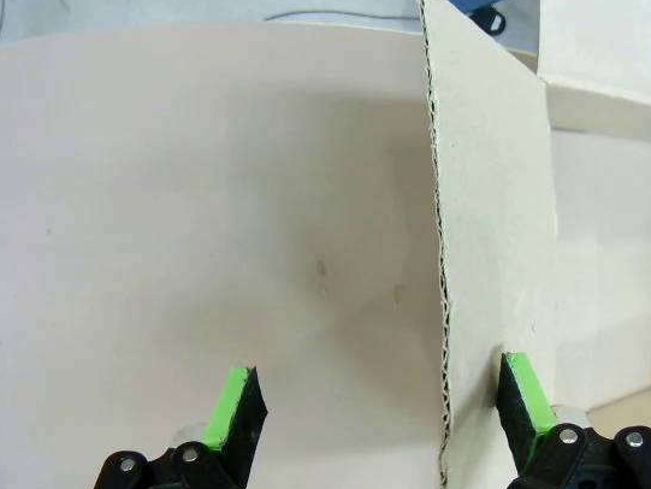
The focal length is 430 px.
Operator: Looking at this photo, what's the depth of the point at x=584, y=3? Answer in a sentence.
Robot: As far as I can tell, the point at x=584, y=3 is 19.1 cm from the camera.
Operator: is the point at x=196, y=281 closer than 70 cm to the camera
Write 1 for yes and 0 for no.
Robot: 1
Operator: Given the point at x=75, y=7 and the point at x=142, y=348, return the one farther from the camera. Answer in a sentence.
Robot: Looking at the point at x=75, y=7 and the point at x=142, y=348, the one further back is the point at x=75, y=7.
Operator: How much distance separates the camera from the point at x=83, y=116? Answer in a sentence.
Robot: From the lens, the point at x=83, y=116 is about 26.5 cm away.
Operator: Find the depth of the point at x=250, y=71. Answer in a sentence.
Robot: The z-distance from the camera to the point at x=250, y=71 is 28.1 cm.
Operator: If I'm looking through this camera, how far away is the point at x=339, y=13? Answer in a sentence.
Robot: The point at x=339, y=13 has a depth from the camera of 115.6 cm.
